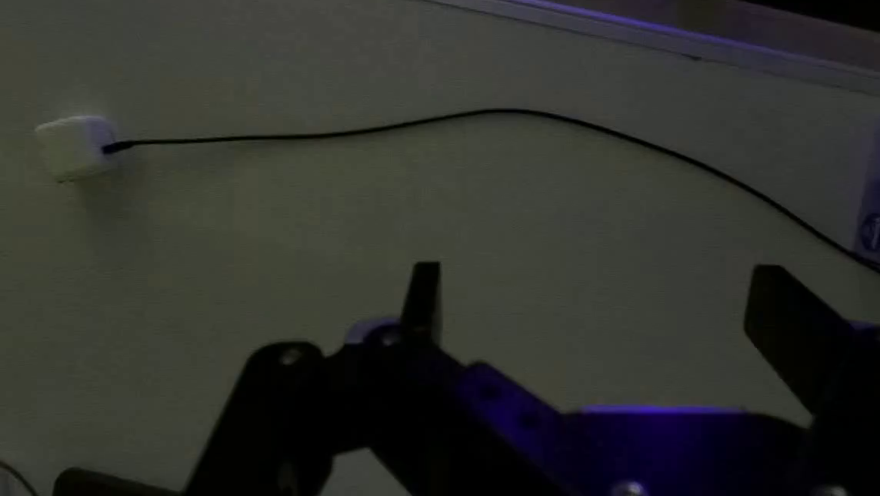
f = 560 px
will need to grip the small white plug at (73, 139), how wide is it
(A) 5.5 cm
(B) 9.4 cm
(A)
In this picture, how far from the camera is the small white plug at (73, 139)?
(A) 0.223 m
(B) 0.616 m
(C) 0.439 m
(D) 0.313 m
(C)
